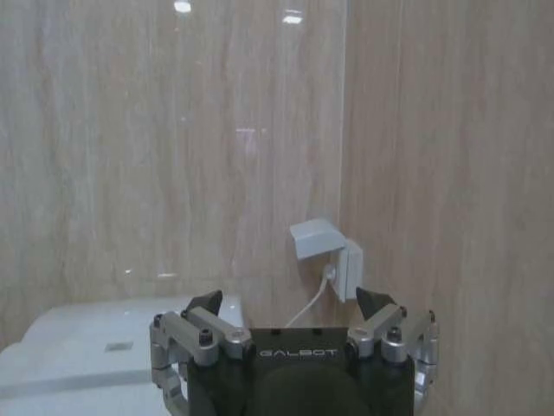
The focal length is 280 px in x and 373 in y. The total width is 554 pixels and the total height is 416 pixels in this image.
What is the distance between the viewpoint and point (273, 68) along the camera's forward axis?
0.681 metres

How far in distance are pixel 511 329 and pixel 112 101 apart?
2.530 feet

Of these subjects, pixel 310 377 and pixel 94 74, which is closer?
pixel 310 377

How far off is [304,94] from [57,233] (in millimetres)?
646

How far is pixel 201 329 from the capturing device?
13.3cm

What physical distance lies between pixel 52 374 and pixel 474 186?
24.37 inches

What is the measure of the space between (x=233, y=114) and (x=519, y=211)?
56.6 cm

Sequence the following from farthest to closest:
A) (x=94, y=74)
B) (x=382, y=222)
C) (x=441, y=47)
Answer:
(x=94, y=74) → (x=382, y=222) → (x=441, y=47)

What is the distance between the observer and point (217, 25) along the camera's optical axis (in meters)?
0.654

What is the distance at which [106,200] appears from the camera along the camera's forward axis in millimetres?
665

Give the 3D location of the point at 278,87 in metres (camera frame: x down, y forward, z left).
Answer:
(-0.228, 0.687, 0.003)

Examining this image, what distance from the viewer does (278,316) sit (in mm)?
741

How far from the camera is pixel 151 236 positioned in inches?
27.13

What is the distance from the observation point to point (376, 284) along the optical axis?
0.542 meters

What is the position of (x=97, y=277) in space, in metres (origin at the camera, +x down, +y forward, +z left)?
(0.122, 0.682, 0.448)

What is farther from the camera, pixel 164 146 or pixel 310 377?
pixel 164 146

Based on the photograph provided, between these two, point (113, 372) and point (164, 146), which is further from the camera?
point (164, 146)

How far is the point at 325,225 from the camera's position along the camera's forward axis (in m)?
0.643

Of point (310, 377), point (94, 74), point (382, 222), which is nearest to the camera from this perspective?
point (310, 377)

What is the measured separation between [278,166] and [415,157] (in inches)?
13.78

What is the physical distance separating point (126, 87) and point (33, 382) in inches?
18.42

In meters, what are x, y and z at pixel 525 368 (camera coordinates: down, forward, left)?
(0.112, 0.262, -0.234)

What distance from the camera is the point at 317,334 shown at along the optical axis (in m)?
0.142
